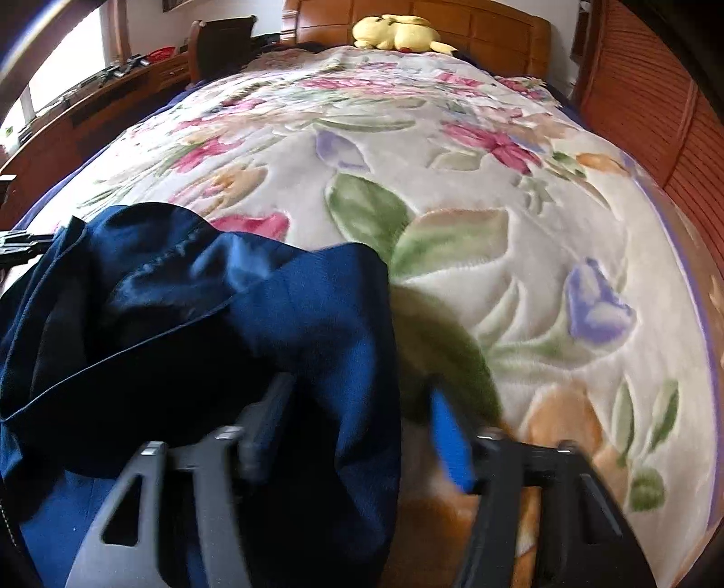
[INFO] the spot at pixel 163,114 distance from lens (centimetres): 54.4
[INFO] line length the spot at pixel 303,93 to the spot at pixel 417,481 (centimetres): 68.7
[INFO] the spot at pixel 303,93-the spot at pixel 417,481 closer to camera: spot at pixel 417,481
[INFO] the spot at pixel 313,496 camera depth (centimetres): 10.2
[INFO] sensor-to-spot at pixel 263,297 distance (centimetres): 12.6
